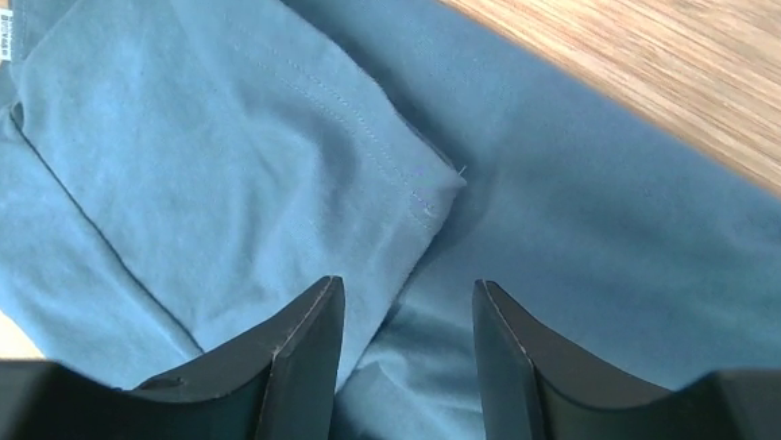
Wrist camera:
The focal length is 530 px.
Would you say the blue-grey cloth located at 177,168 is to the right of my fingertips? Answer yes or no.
no
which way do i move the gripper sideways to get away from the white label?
right
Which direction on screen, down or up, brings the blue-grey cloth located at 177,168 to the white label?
up
